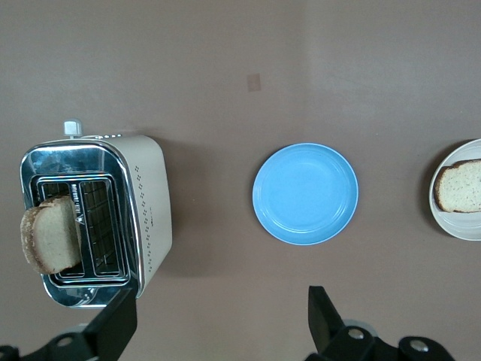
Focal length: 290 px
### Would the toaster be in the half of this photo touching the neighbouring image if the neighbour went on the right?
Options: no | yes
no

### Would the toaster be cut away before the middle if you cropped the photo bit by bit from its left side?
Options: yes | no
yes

